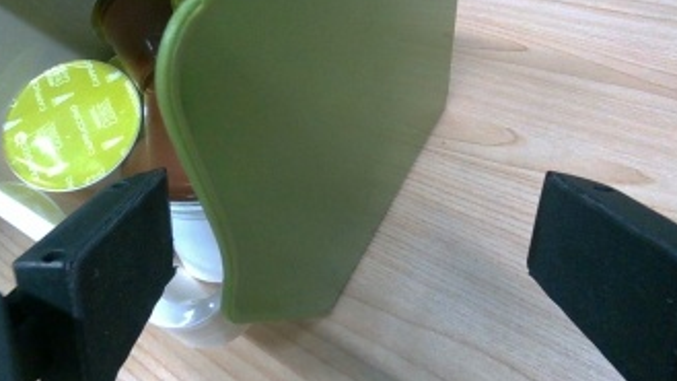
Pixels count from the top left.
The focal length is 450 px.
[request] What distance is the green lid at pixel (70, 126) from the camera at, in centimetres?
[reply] 16.4 cm.
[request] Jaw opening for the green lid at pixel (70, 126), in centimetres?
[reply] 5.3 cm.
